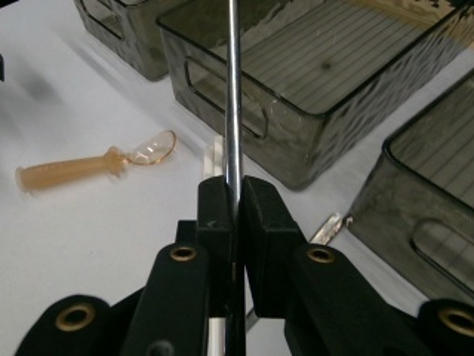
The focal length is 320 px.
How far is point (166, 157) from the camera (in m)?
0.262
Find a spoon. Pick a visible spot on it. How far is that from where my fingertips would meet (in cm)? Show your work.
Where the fingertips would meet: at (226, 196), depth ~ 11.2 cm
Spoon: at (39, 177), depth ~ 24.9 cm
Ahead = object depth - fingertip depth = 24.9 - 11.2 = 13.7 cm
Right of the fingertips ~ -13.4 cm
Down from the fingertips ~ -0.7 cm
Straight-line distance = sqrt(ahead**2 + right**2 + down**2) = sqrt(13.7**2 + (-13.4)**2 + (-0.7)**2) = 19.2 cm
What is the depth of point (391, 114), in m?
0.261
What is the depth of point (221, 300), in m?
0.076
